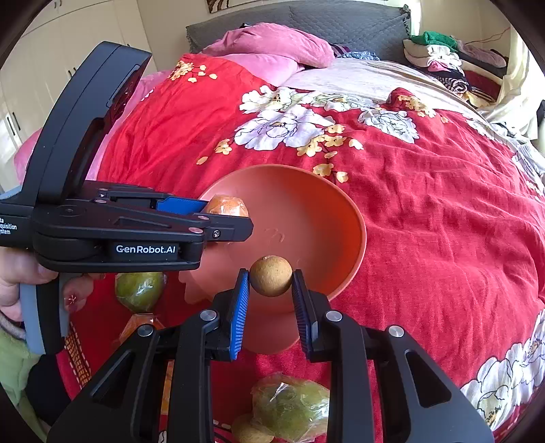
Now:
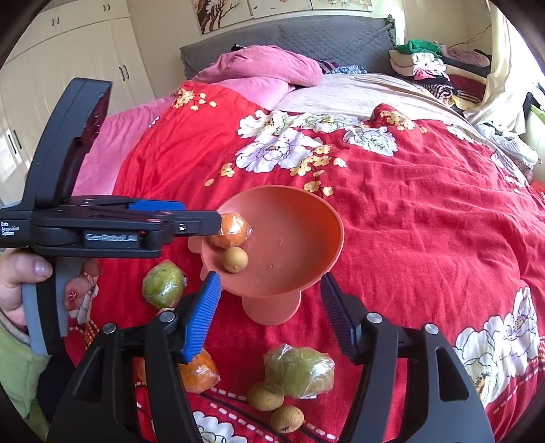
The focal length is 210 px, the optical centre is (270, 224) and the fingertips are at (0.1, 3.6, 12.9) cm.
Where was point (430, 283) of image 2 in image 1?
[460, 303]
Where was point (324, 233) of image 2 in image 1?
[339, 229]
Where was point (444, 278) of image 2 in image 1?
[474, 296]
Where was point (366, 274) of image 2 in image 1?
[388, 288]
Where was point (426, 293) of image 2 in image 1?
[455, 316]
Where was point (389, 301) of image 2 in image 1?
[414, 326]
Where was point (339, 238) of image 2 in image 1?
[361, 238]
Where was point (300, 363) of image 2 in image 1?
[298, 408]
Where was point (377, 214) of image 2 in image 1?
[400, 210]
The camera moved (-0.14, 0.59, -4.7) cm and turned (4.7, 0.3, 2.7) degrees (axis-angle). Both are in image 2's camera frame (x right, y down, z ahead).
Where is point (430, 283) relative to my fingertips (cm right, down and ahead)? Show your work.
In image 1: (460, 303)
Lens distortion: too large to triangulate
Depth by eye ≈ 13.7 cm
Right of the camera ≈ 13.9 cm
Down from the camera ≈ 5.2 cm
From the fingertips = (right, down, depth) − fingertips = (13.9, 5.2, 13.7) − (0.1, 3.6, 12.9) = (13.8, 1.6, 0.8) cm
Between the fingers? no
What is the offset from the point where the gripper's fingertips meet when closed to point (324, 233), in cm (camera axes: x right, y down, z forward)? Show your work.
In image 1: (339, 229)
Lens distortion: too large to triangulate
Depth by eye ≈ 20.2 cm
Right of the camera = (x − centre x) × depth / focal length = (324 − 270) × 20.2 / 210 = 5.2 cm
Down from the camera = (y − centre y) × depth / focal length = (233 − 224) × 20.2 / 210 = 0.9 cm
From the fingertips = (right, down, depth) − fingertips = (5.2, 0.9, 20.2) − (0.1, 3.6, 12.9) = (5.1, -2.7, 7.3) cm
Between the fingers? no
